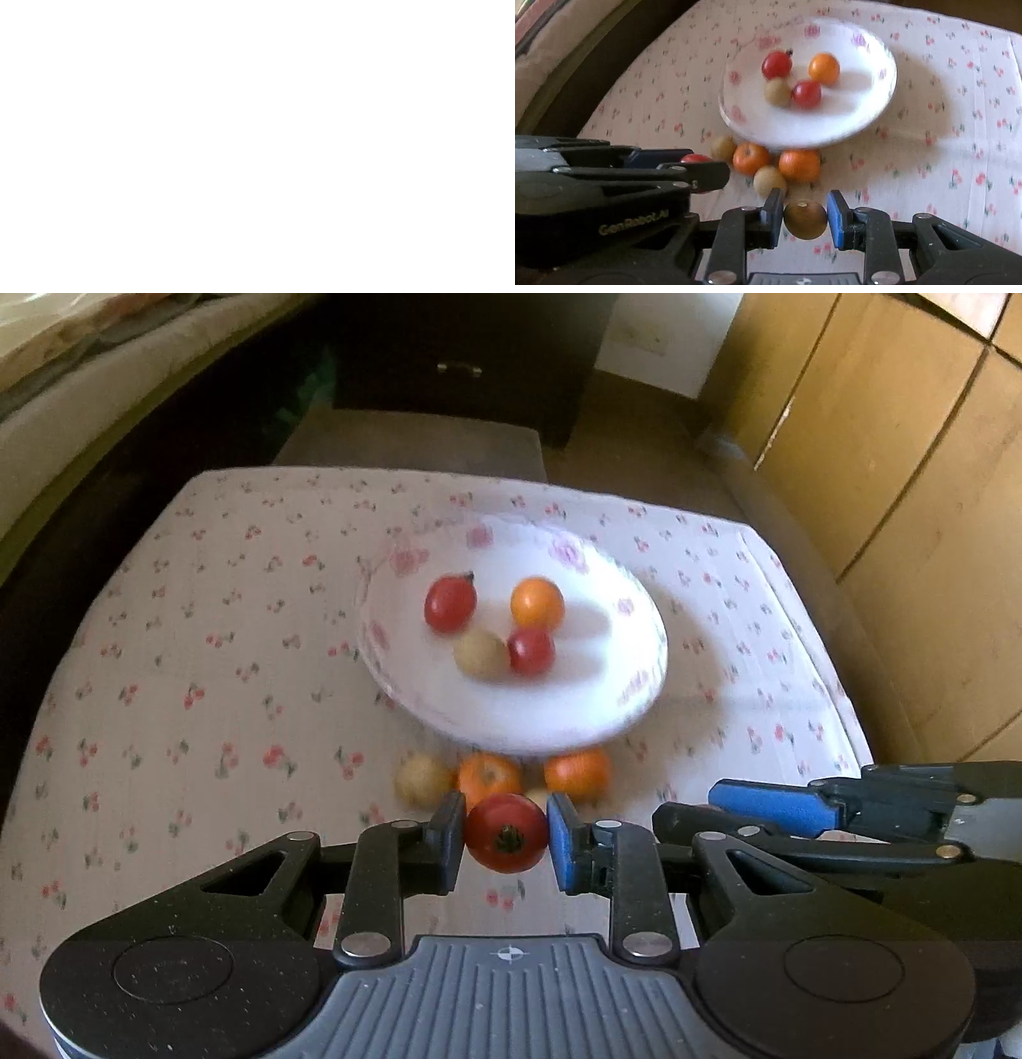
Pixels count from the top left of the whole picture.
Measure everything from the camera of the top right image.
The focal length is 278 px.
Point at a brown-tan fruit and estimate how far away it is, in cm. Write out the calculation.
Pixel: (805, 218)
Opposite edges: (804, 199), (806, 240)
Span in pixels = sqrt((806 - 804)**2 + (240 - 199)**2) = 41 px
True span ~ 2.0 cm
Distance = focal length * true span / span in pixels = 278 * 2.0 / 41 = 13.6 cm
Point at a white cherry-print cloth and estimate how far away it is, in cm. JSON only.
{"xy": [968, 115], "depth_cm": 25.4}
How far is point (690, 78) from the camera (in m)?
0.339
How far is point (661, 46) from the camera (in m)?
0.395
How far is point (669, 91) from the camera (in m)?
0.331
